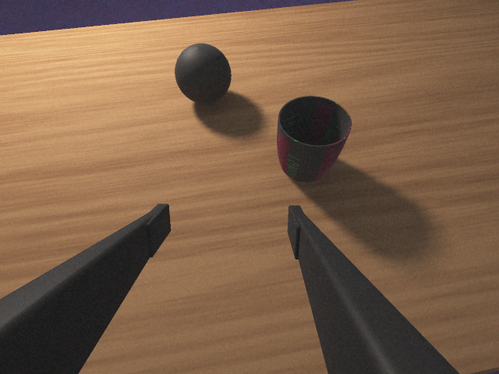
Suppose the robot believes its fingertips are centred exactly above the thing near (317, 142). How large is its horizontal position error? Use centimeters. 13
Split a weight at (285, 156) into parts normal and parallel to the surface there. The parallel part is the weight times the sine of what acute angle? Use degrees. 85
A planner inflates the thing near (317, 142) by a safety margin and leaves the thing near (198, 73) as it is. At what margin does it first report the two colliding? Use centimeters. 9
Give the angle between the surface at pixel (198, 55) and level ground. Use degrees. 20
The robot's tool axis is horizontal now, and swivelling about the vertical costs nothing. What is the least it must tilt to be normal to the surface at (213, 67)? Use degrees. 41
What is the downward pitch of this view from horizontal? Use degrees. 57
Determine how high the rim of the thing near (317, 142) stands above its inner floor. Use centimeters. 6
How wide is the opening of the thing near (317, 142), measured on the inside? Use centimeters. 6
